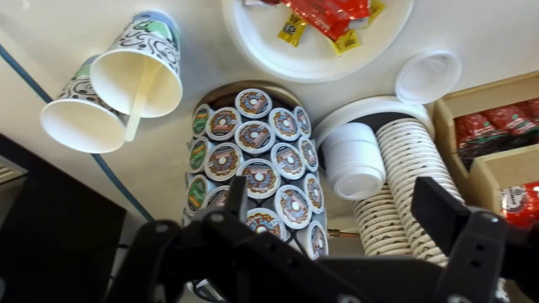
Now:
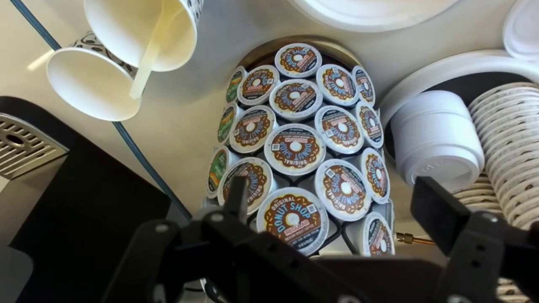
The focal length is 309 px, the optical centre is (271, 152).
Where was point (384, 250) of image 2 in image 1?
[321, 246]
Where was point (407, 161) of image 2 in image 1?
[335, 177]
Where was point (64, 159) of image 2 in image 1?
[23, 180]
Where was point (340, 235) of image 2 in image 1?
[293, 239]
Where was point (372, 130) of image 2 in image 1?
[310, 158]
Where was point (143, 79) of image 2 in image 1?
[135, 125]
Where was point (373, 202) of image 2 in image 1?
[313, 213]
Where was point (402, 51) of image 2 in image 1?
[329, 94]
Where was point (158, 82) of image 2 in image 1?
hidden
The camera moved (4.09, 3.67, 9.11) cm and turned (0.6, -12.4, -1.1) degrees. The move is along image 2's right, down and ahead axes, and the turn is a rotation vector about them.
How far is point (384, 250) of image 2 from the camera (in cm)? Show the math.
Same point in image 1: (321, 246)
Lens distortion: small
Without the rotation = (321, 246) rotated by (-0.6, 12.4, 1.1) degrees = (392, 257)
Disparity in x = 392 - 384 = 8 px, too small to triangulate
Estimated depth ≈ 23.8 cm
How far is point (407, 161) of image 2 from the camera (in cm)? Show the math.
Same point in image 1: (335, 177)
Lens distortion: small
Without the rotation = (335, 177) rotated by (-0.6, 12.4, 1.1) degrees = (409, 184)
Disparity in y = 184 - 161 = 23 px
Pixels from centre = 184 - 152 = 32 px
Depth = (focal length * move down - pixels from centre * move ahead) / disparity = (309 * 3.67 - 32 * 9.11) / 23 = (1134.03 - 291.52) / 23 = 842.51 / 23 = 36.6 cm
